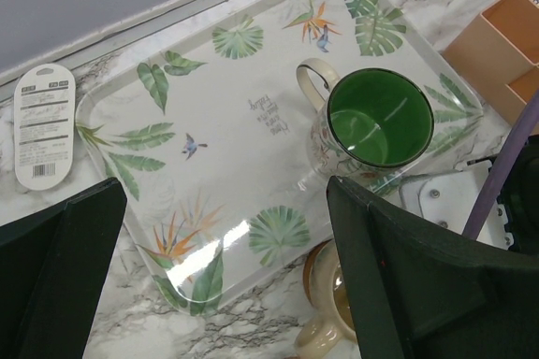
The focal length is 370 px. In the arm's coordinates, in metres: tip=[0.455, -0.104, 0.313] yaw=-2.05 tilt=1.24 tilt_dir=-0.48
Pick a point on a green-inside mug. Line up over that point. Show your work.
Green-inside mug: at (373, 124)
Spot straight below the gripper: (236, 245)
Error right in the picture: about 0.168 m
Error up in the picture: about 0.138 m
Picture right, in the arm's axes = (cos(yaw), sin(yaw)) = (cos(-2.05), sin(-2.05)) = (-0.461, -0.887)
Picture up, in the arm's axes = (-sin(yaw), cos(yaw)) = (0.887, -0.461)
Move = error right * picture right + error up * picture up = 0.168 * (-0.461, -0.887) + 0.138 * (0.887, -0.461) = (0.045, -0.213) m
New position = tip + move = (0.455, -0.104) + (0.045, -0.213) = (0.500, -0.317) m
Distance to move = sqrt(0.045^2 + (-0.213)^2) = 0.218 m
Lined up already (within 0.02 m)? 0.218 >= 0.02, so no
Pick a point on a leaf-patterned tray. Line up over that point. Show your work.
Leaf-patterned tray: at (200, 129)
Spot straight below the gripper: (236, 245)
Error right in the picture: about -0.044 m
Error up in the picture: about 0.139 m
Picture right, in the arm's axes = (cos(yaw), sin(yaw)) = (cos(-2.05), sin(-2.05)) = (-0.461, -0.887)
Picture up, in the arm's axes = (-sin(yaw), cos(yaw)) = (0.887, -0.461)
Move = error right * picture right + error up * picture up = -0.044 * (-0.461, -0.887) + 0.139 * (0.887, -0.461) = (0.144, -0.025) m
New position = tip + move = (0.455, -0.104) + (0.144, -0.025) = (0.599, -0.129) m
Distance to move = sqrt(0.144^2 + (-0.025)^2) = 0.146 m
Lined up already (within 0.02 m)? 0.146 >= 0.02, so no
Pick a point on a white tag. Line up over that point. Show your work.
White tag: at (45, 92)
Spot straight below the gripper: (236, 245)
Error right in the picture: about -0.243 m
Error up in the picture: about 0.189 m
Picture right, in the arm's axes = (cos(yaw), sin(yaw)) = (cos(-2.05), sin(-2.05)) = (-0.461, -0.887)
Picture up, in the arm's axes = (-sin(yaw), cos(yaw)) = (0.887, -0.461)
Move = error right * picture right + error up * picture up = -0.243 * (-0.461, -0.887) + 0.189 * (0.887, -0.461) = (0.280, 0.128) m
New position = tip + move = (0.455, -0.104) + (0.280, 0.128) = (0.735, 0.024) m
Distance to move = sqrt(0.280^2 + 0.128^2) = 0.308 m
Lined up already (within 0.02 m)? 0.308 >= 0.02, so no
